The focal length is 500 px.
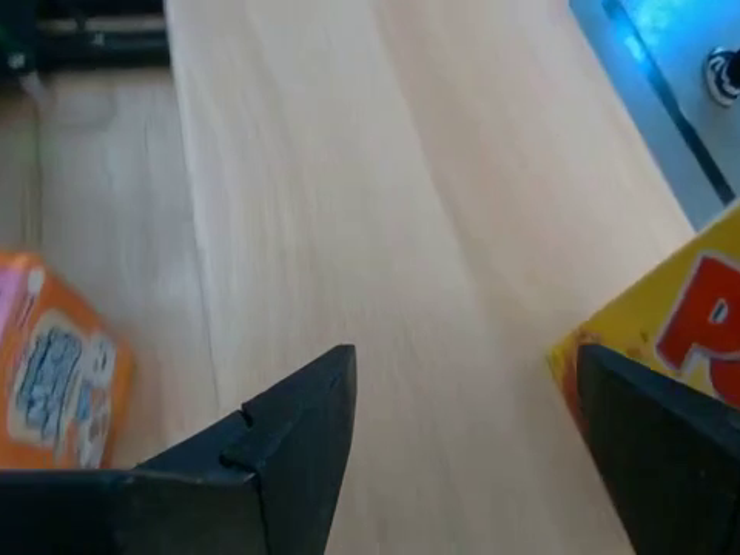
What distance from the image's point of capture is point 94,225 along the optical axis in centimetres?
33.7

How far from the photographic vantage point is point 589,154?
8.28 inches

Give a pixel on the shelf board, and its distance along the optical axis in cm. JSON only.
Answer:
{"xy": [432, 184], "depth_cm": 19.5}

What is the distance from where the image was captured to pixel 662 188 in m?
0.21

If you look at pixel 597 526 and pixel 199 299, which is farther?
pixel 199 299

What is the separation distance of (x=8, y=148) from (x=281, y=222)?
0.904 ft

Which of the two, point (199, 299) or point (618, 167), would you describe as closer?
point (618, 167)

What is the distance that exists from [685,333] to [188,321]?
276 mm

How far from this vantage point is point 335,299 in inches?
6.72

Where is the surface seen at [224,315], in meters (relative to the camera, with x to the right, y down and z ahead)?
(-0.045, 0.012, 0.165)

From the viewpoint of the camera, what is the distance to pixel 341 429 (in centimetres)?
9.3

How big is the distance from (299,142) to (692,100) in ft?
6.85

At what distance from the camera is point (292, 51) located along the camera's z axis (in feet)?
0.71

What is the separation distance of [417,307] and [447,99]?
0.10 meters

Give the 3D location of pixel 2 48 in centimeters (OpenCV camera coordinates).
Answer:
(-23.7, -14.9, 35.4)

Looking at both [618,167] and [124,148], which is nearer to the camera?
[618,167]

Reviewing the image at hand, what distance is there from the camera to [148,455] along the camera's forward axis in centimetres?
28.2

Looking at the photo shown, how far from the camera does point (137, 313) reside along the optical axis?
31.5cm
